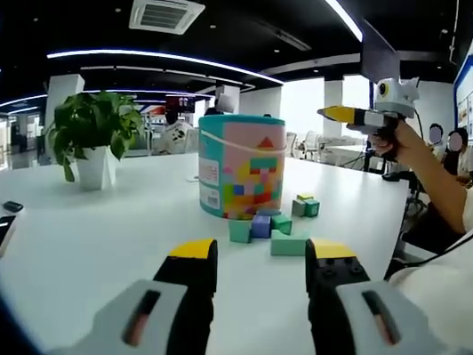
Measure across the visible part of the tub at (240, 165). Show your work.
Real span ≈ 17.5 cm
Edge pixels: (198, 165), (284, 167)
Span in the image = √((284 - 198)² + (167 - 165)²) = 86 px
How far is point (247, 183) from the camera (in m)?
0.349
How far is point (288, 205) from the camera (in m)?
0.442
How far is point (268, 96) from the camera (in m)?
5.948
